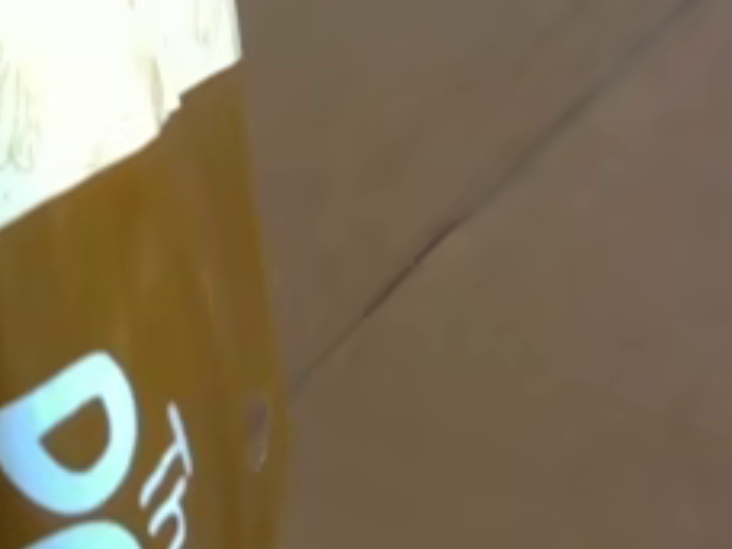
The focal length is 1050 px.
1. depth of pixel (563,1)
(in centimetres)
19.3 cm
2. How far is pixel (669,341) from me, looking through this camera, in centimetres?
24.1 cm
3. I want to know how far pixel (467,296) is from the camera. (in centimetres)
22.4 cm
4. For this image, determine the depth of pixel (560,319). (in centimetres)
23.2 cm
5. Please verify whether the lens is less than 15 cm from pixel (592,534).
no
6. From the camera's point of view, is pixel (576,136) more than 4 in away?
yes
